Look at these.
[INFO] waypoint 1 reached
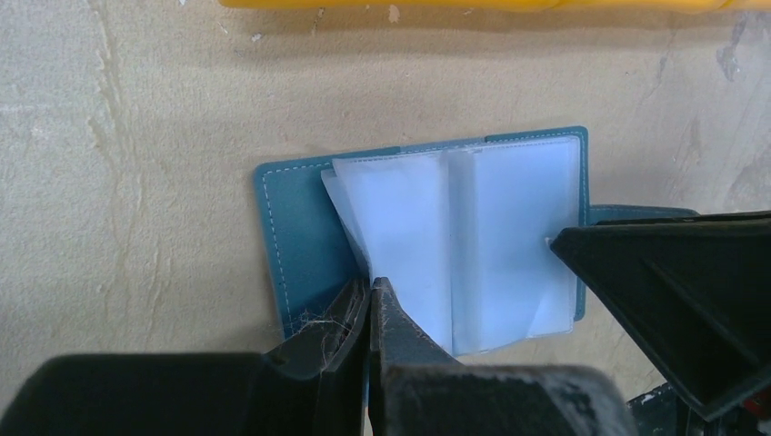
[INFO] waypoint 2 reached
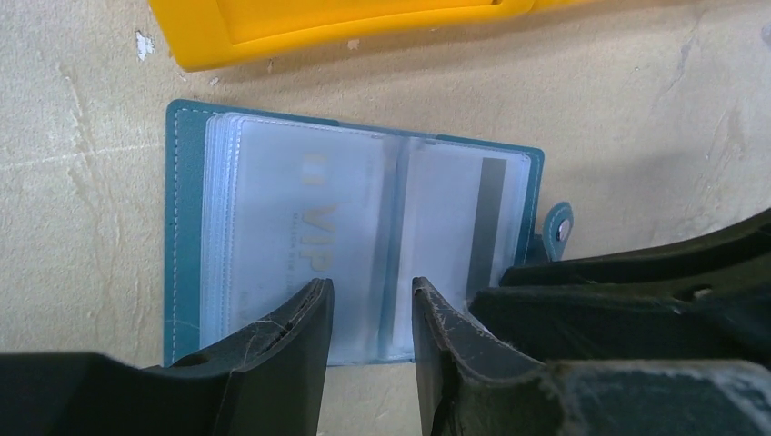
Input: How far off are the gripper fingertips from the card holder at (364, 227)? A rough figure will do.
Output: About 3 cm
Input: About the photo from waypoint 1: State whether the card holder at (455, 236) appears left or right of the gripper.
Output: Right
